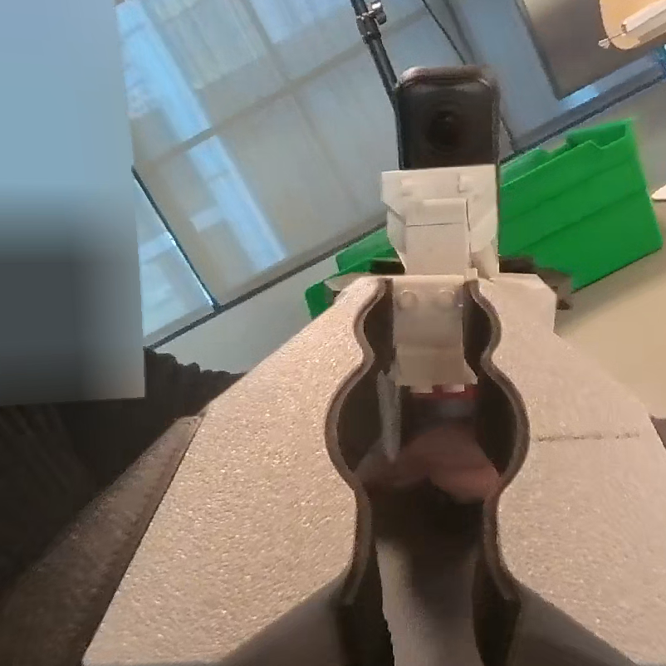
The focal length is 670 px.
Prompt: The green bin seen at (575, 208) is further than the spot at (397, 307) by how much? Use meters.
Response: It's 0.36 m farther away.

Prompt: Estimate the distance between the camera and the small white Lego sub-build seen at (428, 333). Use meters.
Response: 0.14 m, roughly.

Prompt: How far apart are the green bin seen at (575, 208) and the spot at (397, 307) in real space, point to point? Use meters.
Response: 0.41 m or so.

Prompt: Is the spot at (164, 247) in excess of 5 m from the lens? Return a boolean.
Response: false

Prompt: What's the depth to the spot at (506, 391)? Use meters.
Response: Roughly 0.10 m from the viewpoint.

